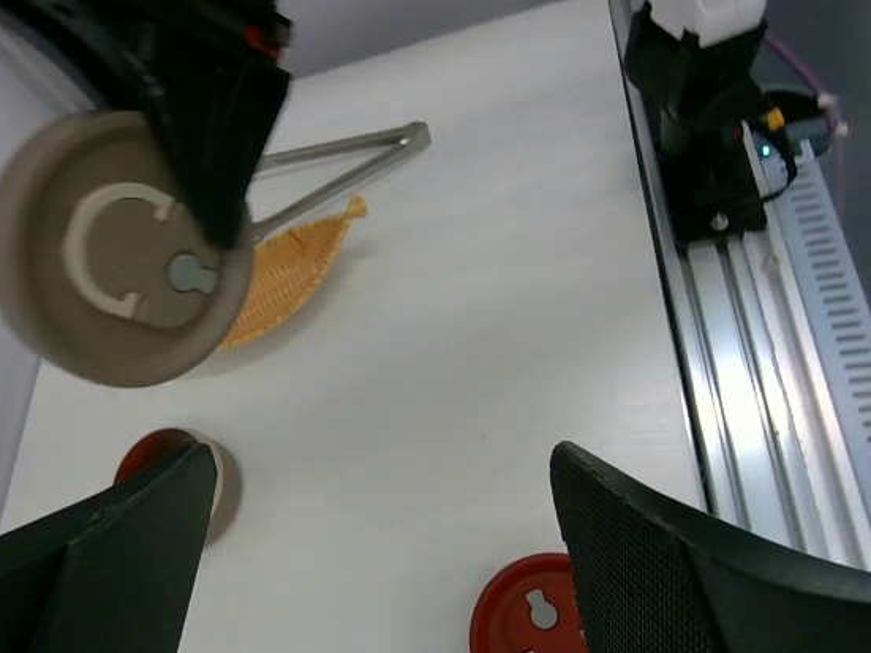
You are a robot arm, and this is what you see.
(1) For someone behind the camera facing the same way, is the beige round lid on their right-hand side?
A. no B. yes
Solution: A
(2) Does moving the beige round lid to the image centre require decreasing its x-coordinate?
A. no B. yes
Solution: A
